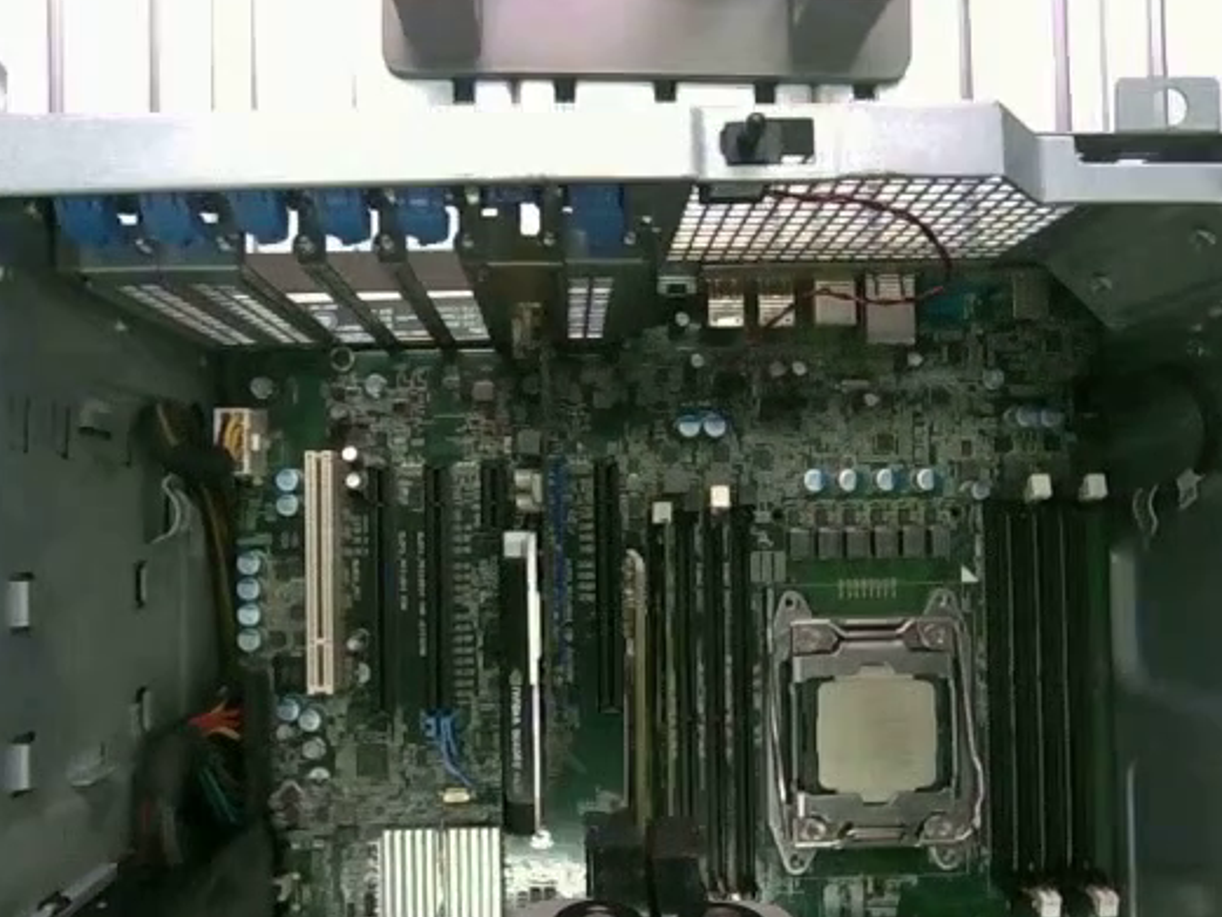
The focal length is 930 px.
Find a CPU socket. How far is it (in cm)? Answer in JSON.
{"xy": [876, 768], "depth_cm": 33.3}
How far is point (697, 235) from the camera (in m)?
0.281
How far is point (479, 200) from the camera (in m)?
0.230
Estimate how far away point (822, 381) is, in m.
0.344
